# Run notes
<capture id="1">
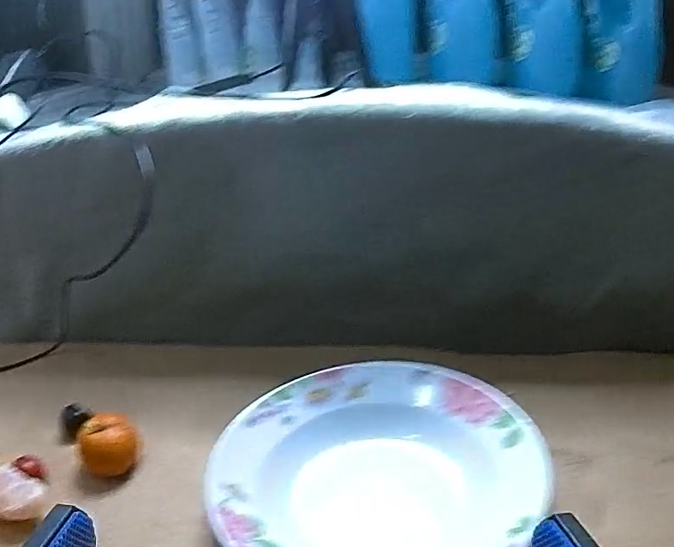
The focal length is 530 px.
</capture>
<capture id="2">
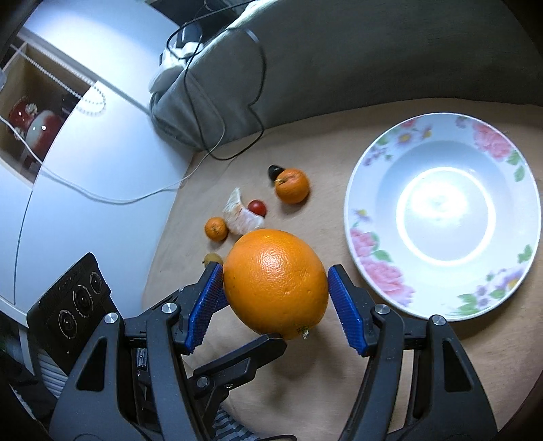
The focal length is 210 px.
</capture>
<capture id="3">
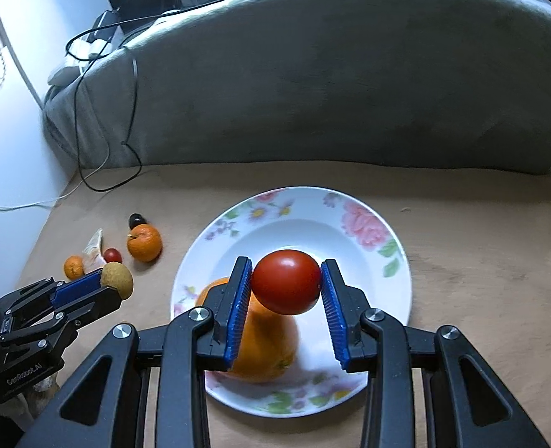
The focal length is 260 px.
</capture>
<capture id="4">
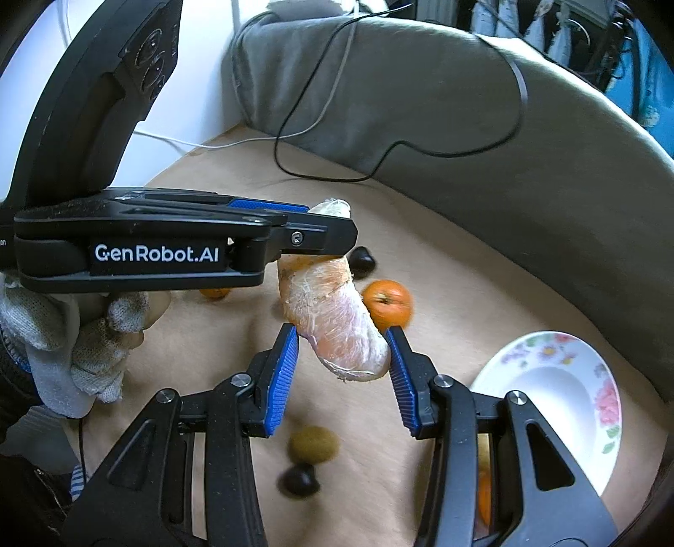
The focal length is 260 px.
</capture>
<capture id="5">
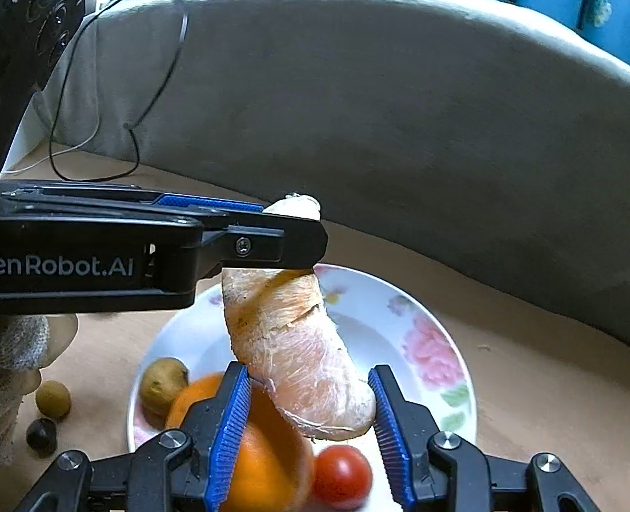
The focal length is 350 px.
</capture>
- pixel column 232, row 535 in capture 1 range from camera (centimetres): 22.4
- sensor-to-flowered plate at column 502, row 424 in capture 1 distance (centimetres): 28.6
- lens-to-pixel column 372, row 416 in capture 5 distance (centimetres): 10.1
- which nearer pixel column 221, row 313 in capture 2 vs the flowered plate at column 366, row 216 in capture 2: flowered plate at column 366, row 216 in capture 2
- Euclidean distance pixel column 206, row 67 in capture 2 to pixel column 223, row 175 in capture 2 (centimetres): 21.0
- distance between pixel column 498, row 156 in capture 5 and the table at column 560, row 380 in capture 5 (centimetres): 15.4
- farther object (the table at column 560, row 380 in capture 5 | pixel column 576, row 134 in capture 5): table at column 560, row 380 in capture 5
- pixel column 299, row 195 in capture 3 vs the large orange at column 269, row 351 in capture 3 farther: pixel column 299, row 195 in capture 3
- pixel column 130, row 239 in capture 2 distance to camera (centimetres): 42.9
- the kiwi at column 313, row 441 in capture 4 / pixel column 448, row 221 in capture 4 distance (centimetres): 24.0
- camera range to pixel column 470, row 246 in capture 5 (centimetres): 24.1
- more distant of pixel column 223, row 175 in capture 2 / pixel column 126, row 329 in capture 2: pixel column 223, row 175 in capture 2
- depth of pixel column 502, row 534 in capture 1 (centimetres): 21.9
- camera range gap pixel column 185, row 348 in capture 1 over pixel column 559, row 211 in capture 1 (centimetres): 7.6
